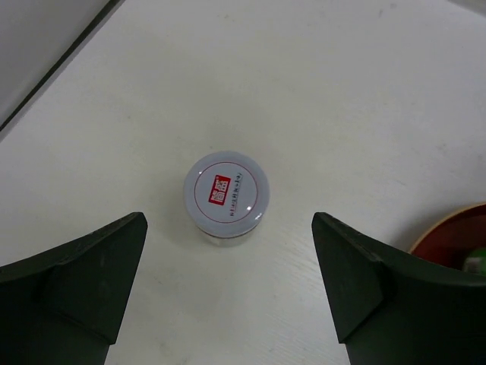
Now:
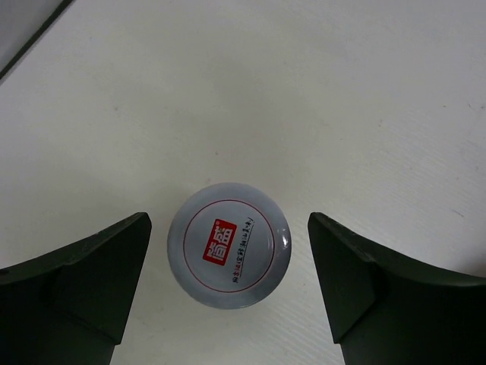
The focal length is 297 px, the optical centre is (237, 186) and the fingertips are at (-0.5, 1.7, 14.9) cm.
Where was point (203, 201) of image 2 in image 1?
[207, 164]
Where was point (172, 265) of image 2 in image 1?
[187, 209]
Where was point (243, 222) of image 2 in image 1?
[235, 176]
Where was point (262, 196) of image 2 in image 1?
[247, 159]
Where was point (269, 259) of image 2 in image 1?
[255, 199]
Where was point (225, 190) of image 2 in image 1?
[221, 156]
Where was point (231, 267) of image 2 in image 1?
[229, 206]
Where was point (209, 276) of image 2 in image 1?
[214, 213]
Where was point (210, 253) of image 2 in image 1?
[213, 198]
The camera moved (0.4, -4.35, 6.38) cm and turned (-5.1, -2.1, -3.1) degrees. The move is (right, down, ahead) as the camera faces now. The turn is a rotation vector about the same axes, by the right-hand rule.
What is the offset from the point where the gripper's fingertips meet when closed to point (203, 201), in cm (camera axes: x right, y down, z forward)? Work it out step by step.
Same point in image 1: (207, 164)
Lens distortion: small
Without the rotation = (207, 164) rotated by (5.1, 2.1, 3.1) degrees = (220, 136)
Disparity in y = 136 - 201 = -65 px
Pixels from centre = 136 - 186 = -50 px
Depth = (focal length * move down - pixels from centre * move ahead) / disparity = (297 * (-4.35) - (-50) * 6.38) / (-65) = (-1291.95 - (-319)) / (-65) = -972.95 / (-65) = 15.0 cm
Right of the camera = (x - centre x) * depth / focal length = (203 - 237) * 15.0 / 297 = -1.7 cm
Down from the camera = (y - centre y) * depth / focal length = (201 - 186) * 15.0 / 297 = 0.8 cm
From the fingertips = (right, down, depth) - fingertips = (-1.7, 0.8, 15.0) - (-0.5, 1.7, 14.9) = (-1.2, -0.9, 0.1) cm
Between the fingers? maybe
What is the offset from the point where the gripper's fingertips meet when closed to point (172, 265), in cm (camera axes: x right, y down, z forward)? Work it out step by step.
Same point in image 1: (187, 209)
Lens distortion: small
Without the rotation = (187, 209) rotated by (5.1, 2.1, 3.1) degrees = (198, 180)
Disparity in y = 180 - 265 = -85 px
Pixels from centre = 180 - 186 = -6 px
Depth = (focal length * move down - pixels from centre * move ahead) / disparity = (297 * (-4.35) - (-6) * 6.38) / (-85) = (-1291.95 - (-38.28)) / (-85) = -1253.67 / (-85) = 14.7 cm
Right of the camera = (x - centre x) * depth / focal length = (172 - 237) * 14.7 / 297 = -3.2 cm
Down from the camera = (y - centre y) * depth / focal length = (265 - 186) * 14.7 / 297 = 3.9 cm
From the fingertips = (right, down, depth) - fingertips = (-3.2, 3.9, 14.7) - (-0.5, 1.7, 14.9) = (-2.7, 2.2, -0.2) cm
Between the fingers? maybe
